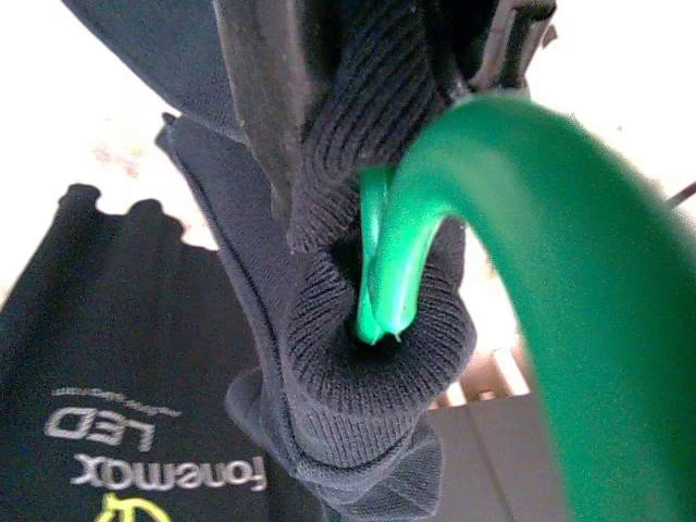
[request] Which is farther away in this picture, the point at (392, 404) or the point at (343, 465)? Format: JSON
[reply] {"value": "point at (343, 465)"}
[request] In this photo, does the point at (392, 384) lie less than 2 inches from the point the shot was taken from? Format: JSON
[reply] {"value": false}
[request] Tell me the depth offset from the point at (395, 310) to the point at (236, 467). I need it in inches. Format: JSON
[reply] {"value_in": 16.3}
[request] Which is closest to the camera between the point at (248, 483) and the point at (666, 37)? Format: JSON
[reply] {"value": "point at (248, 483)"}
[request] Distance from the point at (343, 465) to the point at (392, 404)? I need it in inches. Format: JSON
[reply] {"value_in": 1.3}
